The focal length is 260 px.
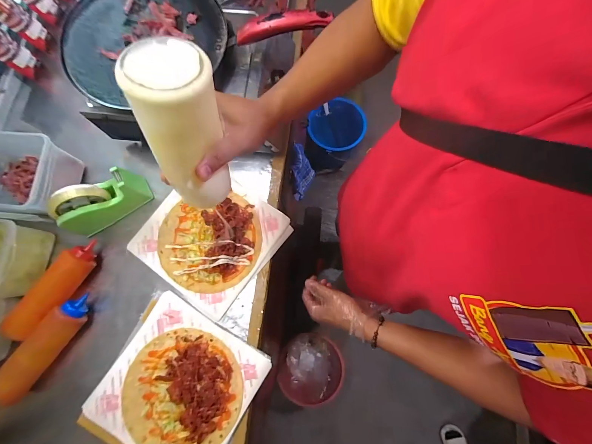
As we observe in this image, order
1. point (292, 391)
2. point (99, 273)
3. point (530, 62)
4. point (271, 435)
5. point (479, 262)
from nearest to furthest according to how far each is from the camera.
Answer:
point (530, 62), point (479, 262), point (99, 273), point (292, 391), point (271, 435)

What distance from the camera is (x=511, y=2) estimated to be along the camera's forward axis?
0.167m

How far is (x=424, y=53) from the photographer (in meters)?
0.235

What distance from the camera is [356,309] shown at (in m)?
0.471

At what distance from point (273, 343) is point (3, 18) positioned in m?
1.327

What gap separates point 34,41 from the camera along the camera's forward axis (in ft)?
2.054

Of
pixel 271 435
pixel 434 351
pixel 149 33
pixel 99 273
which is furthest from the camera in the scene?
pixel 271 435

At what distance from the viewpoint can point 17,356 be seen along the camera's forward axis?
1.484 ft

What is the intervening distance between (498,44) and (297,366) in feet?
4.373

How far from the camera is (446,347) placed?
0.425 m

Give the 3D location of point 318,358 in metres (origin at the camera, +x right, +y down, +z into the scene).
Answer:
(0.109, 0.648, 1.231)

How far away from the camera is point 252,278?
1.710 feet

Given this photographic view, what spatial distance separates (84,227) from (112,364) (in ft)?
0.908

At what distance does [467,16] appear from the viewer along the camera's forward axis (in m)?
0.193

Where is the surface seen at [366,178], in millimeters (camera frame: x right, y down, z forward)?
(103, -65, 379)

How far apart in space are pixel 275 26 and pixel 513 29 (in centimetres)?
37.6

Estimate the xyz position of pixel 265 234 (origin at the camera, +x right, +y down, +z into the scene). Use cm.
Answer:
(-6.4, 2.6, 54.3)

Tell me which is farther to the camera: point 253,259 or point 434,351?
point 253,259

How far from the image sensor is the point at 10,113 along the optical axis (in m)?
0.627

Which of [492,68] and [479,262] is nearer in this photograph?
[492,68]

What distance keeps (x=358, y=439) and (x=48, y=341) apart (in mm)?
1548

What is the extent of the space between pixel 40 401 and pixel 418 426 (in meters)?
1.638

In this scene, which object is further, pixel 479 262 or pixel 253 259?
pixel 253 259
